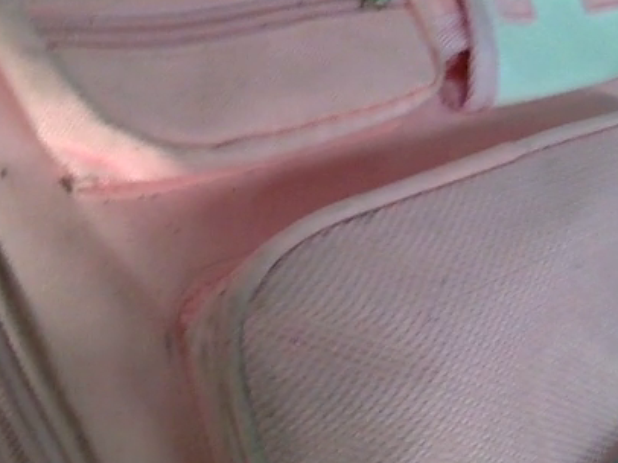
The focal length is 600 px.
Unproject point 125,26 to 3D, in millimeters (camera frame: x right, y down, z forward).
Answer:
(-39, -43, 128)

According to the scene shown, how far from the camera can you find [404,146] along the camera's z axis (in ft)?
0.57

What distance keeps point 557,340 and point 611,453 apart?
0.04 meters

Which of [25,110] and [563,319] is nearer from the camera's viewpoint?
[25,110]

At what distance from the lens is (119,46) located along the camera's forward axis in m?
0.12

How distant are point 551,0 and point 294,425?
177mm

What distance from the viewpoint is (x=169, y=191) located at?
5.17 inches

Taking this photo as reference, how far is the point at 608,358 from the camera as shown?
0.559 feet

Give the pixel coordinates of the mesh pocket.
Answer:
[481, 363]

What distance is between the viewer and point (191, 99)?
0.423 ft

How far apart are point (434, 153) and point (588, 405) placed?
0.08m

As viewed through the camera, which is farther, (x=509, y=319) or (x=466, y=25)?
(x=466, y=25)

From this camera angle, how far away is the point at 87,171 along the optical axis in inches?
4.80

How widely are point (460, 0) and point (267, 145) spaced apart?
0.09 meters

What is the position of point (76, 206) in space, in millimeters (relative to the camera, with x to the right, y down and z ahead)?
(-48, -5, 121)

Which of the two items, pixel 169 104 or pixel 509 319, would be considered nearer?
pixel 169 104

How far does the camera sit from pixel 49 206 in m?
0.12

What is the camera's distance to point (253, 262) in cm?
12.1
